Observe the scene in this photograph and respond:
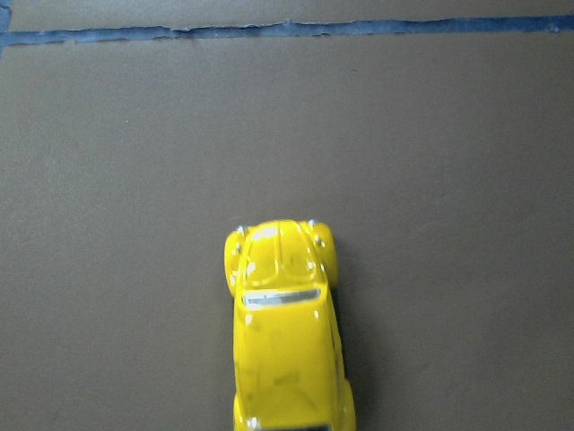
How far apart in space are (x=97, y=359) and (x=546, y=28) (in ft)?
0.927

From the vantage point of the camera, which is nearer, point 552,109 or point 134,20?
point 552,109

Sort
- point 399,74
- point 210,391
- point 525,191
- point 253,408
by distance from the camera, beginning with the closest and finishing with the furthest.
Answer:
1. point 253,408
2. point 210,391
3. point 525,191
4. point 399,74

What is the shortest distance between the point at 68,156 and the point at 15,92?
5.4 centimetres

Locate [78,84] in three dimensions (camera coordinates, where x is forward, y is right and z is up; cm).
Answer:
(22.7, -11.4, 7.3)

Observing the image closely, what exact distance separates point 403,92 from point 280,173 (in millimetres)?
78

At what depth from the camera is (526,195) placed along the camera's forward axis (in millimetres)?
199

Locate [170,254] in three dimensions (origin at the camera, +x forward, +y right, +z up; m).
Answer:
(0.197, -0.055, -0.017)

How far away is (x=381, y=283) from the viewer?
0.622 feet

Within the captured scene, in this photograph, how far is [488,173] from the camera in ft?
0.665

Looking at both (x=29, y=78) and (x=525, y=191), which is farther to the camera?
(x=29, y=78)

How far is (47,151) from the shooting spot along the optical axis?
8.51 inches

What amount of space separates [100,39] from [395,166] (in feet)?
0.586

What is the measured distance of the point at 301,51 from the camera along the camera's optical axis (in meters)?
0.227

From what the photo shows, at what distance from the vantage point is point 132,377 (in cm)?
18.2

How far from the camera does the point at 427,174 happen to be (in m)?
0.204

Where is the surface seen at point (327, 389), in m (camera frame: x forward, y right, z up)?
(0.139, 0.013, -0.057)

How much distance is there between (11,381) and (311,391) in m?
0.139

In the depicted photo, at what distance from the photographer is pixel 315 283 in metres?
0.154

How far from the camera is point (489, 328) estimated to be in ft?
0.597

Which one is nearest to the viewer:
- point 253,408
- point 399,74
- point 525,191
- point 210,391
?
point 253,408

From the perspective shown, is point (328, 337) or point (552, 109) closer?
point (328, 337)

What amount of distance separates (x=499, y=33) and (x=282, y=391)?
0.704ft
